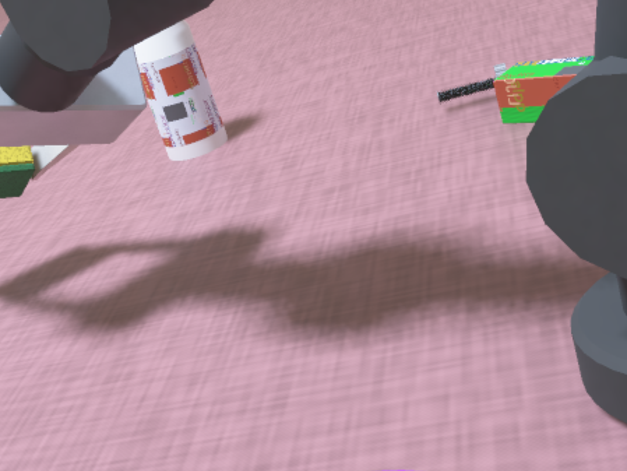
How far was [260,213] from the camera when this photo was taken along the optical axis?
82.0 cm

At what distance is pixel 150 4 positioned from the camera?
0.522 meters

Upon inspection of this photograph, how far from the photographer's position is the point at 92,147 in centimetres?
118.0

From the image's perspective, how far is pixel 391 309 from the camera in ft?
1.998

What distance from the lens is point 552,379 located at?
0.498 m

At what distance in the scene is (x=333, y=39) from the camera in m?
1.308

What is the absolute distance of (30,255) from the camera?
2.940 ft

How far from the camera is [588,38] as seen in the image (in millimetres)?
984

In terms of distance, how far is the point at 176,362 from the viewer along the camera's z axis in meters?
0.626
